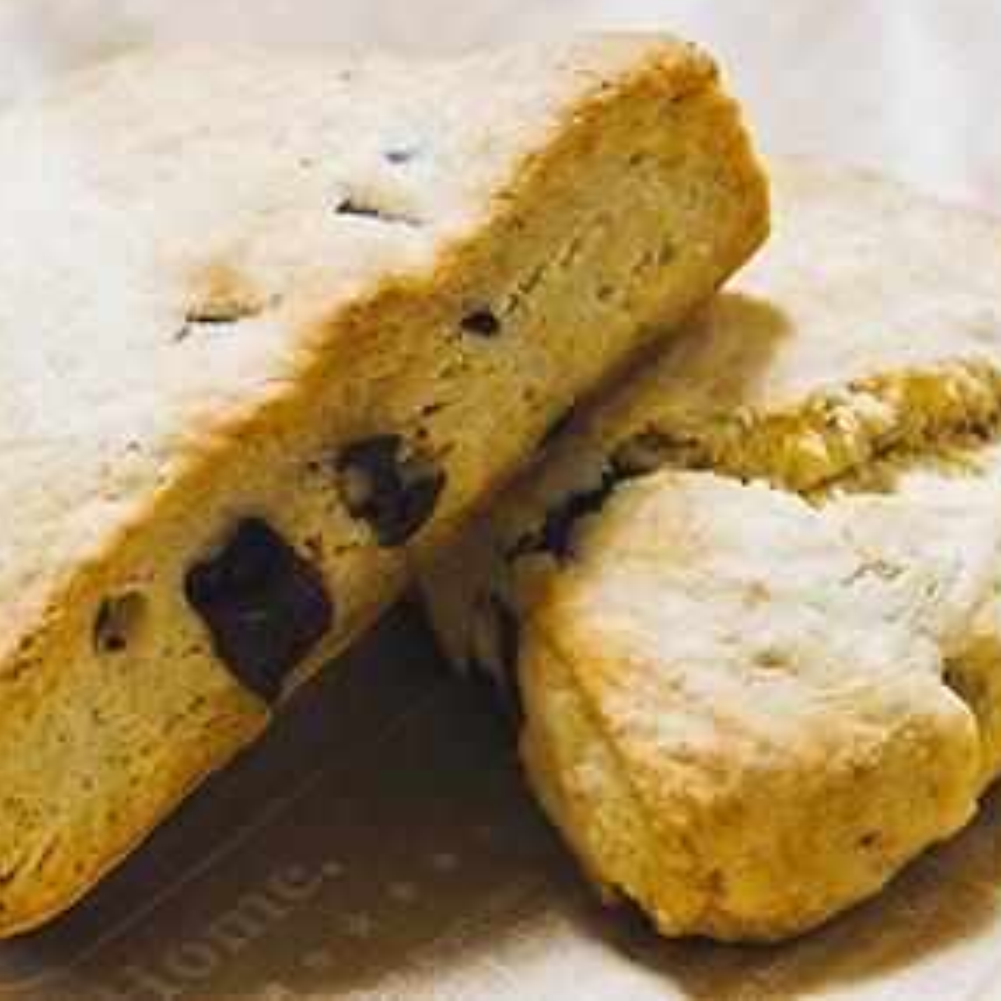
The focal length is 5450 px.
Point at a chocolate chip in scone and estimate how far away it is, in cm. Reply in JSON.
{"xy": [260, 607], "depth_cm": 45.0}
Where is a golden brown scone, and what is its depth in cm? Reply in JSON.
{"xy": [159, 425], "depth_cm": 44.2}
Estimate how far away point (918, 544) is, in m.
0.46
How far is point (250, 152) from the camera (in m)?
0.47
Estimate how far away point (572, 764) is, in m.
0.45
